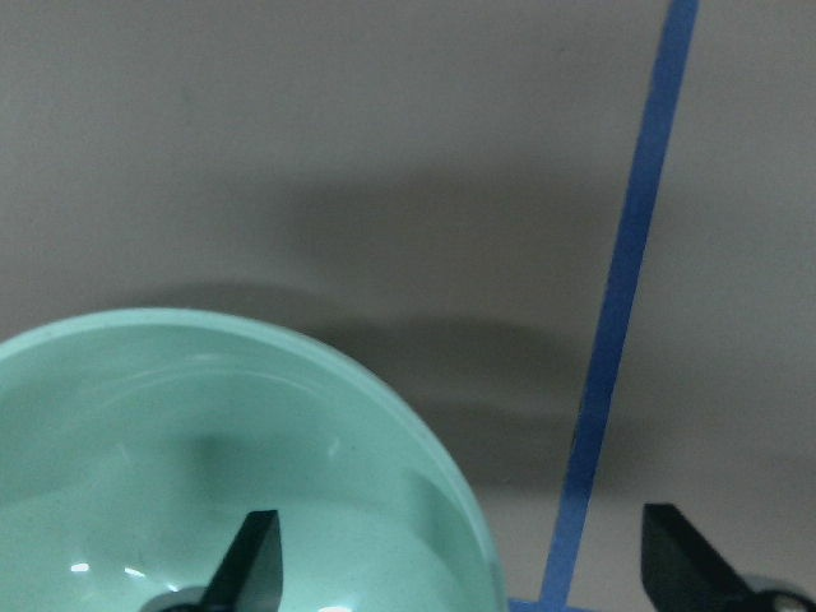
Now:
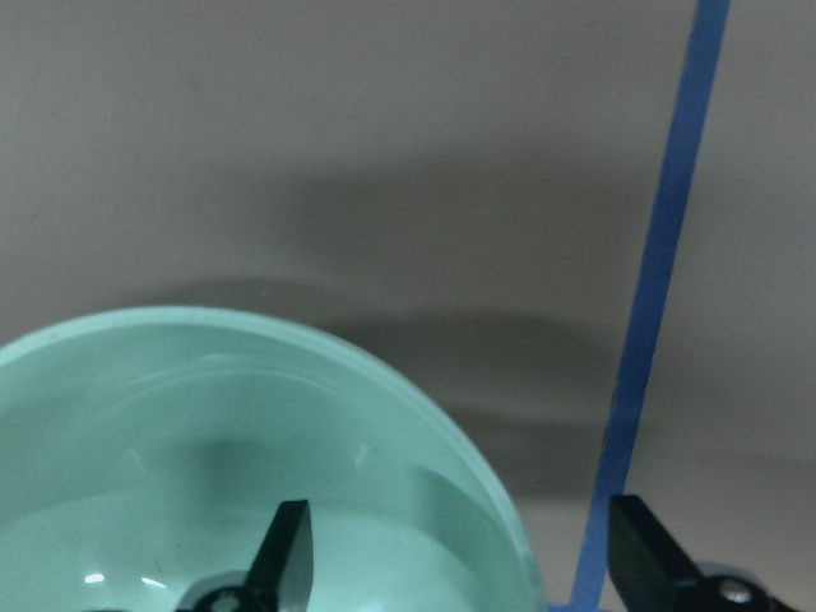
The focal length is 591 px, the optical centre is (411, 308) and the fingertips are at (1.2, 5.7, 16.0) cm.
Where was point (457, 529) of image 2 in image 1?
[431, 526]
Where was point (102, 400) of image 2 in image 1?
[92, 397]
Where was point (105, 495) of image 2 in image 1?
[93, 487]
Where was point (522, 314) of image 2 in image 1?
[496, 321]
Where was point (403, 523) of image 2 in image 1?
[380, 518]
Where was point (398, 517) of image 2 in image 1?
[376, 512]
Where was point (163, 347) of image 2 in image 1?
[152, 347]
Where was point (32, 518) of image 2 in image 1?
[22, 508]
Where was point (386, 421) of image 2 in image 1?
[365, 422]
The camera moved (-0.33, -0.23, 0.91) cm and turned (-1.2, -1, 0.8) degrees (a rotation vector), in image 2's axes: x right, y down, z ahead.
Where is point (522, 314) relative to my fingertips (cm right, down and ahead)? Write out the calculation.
In image 1: (496, 321)
Lens distortion: small
Without the rotation = (496, 321) rotated by (1.2, 1, -0.8) degrees = (507, 307)
Disparity in x = 507 - 522 = -15 px
Pixels from centre = 507 - 411 = 96 px
Depth = (focal length × move right - pixels from centre × move ahead) / disparity = (591 × (-0.33) - 96 × 0.91) / (-15) = (-195.03 - 87.36) / (-15) = -282.39 / (-15) = 18.8 cm
Right of the camera = (x - centre x) × depth / focal length = (522 - 411) × 18.8 / 591 = 3.5 cm
Down from the camera = (y - centre y) × depth / focal length = (314 - 308) × 18.8 / 591 = 0.2 cm
Offset = (right, down, depth) - fingertips = (3.5, 0.2, 18.8) - (1.2, 5.7, 16.0) = (2.3, -5.5, 2.8) cm
Is that point where the fingertips would close? no
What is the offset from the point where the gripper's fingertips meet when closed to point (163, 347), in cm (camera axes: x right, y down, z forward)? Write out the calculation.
In image 1: (152, 347)
Lens distortion: small
Without the rotation = (152, 347) rotated by (1.2, 1, -0.8) degrees = (165, 338)
Disparity in y = 338 - 347 = -9 px, too small to triangulate
Estimated depth ≈ 16.2 cm
Right of the camera = (x - centre x) × depth / focal length = (163 - 411) × 16.2 / 591 = -6.8 cm
Down from the camera = (y - centre y) × depth / focal length = (347 - 308) × 16.2 / 591 = 1.1 cm
Offset = (right, down, depth) - fingertips = (-6.8, 1.1, 16.2) - (1.2, 5.7, 16.0) = (-8.0, -4.6, 0.2) cm
Is that point where the fingertips would close? no
